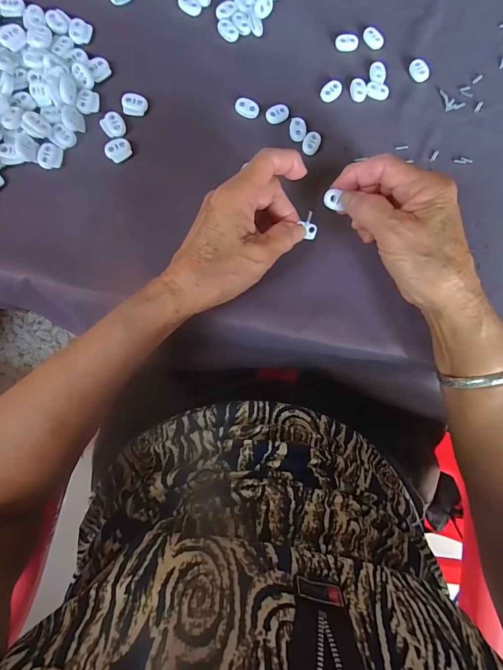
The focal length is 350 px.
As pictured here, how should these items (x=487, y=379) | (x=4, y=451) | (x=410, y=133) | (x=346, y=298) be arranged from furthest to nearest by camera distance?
(x=410, y=133) → (x=346, y=298) → (x=487, y=379) → (x=4, y=451)

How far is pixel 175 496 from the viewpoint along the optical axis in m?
0.26

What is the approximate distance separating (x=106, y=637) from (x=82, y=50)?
0.44 meters

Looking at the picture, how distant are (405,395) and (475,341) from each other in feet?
0.47

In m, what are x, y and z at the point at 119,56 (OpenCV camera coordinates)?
(-0.122, -0.258, 0.321)

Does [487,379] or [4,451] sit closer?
[4,451]

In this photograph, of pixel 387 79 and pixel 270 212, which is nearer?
pixel 270 212

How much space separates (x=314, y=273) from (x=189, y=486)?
20.2cm

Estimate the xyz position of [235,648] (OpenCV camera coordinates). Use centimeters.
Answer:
(-0.7, 14.0, 15.6)

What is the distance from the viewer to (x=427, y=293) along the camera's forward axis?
0.25 meters

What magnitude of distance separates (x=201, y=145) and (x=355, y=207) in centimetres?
16.1

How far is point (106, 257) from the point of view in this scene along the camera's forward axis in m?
0.30

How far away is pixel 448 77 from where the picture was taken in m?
0.36

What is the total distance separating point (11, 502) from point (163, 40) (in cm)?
40.8

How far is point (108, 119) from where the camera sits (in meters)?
0.31

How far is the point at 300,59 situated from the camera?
0.34m

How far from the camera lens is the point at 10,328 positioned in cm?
74.8

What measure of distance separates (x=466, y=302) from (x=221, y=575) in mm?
232

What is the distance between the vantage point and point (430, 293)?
0.815ft

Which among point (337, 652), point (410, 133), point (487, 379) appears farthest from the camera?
point (410, 133)

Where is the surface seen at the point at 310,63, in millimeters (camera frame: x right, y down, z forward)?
(58, -264, 339)

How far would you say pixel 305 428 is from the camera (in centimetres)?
29.7

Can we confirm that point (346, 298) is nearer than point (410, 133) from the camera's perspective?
Yes
